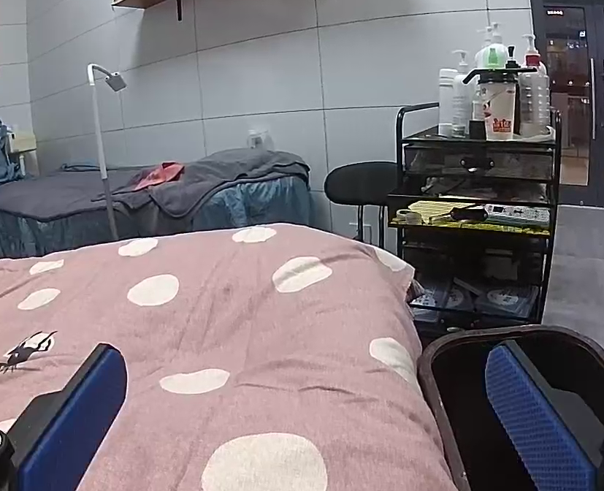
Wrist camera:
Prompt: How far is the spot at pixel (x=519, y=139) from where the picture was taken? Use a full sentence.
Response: The spot at pixel (x=519, y=139) lies at roughly 81 cm from the camera.

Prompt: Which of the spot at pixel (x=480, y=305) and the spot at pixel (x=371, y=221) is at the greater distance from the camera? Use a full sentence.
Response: When the spot at pixel (x=480, y=305) and the spot at pixel (x=371, y=221) are compared by camera distance, the farther is the spot at pixel (x=371, y=221).

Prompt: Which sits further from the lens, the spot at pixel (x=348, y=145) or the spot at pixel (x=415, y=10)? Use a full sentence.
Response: Between the spot at pixel (x=415, y=10) and the spot at pixel (x=348, y=145), the object deeper in the scene is the spot at pixel (x=348, y=145).

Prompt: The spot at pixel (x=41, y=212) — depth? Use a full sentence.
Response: Seen from the camera, the spot at pixel (x=41, y=212) lies at a depth of 144 cm.

